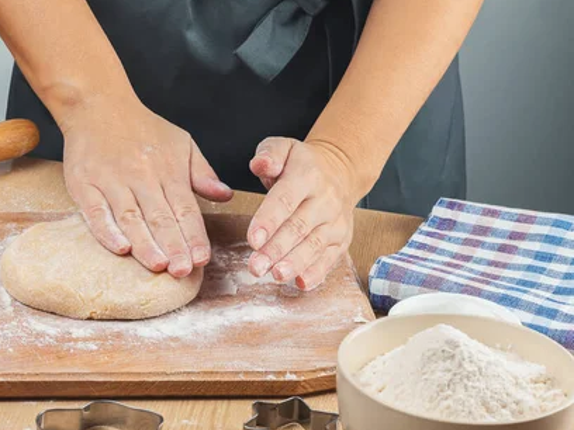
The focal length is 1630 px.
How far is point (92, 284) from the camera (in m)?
1.142
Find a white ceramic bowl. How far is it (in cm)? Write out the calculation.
Position in the image: (452, 307)
Opposite edges: (397, 302), (514, 312)
Size in pixels = sqrt((514 - 397)^2 + (312 - 302)^2) = 117 px
True size: about 7.9 cm
Distance from the camera = focal length * true size / size in pixels = 1630 * 7.9 / 117 = 110.1 cm
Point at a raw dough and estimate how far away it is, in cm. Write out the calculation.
Position in the image: (87, 276)
Opposite edges: (3, 256), (192, 300)
Size in pixels = sqrt((192 - 3)^2 + (300 - 256)^2) = 194 px
True size: about 13.7 cm
Distance from the camera = focal length * true size / size in pixels = 1630 * 13.7 / 194 = 115.1 cm
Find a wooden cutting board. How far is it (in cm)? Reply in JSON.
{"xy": [41, 356], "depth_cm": 108.6}
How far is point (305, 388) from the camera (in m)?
1.077
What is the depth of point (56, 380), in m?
1.058
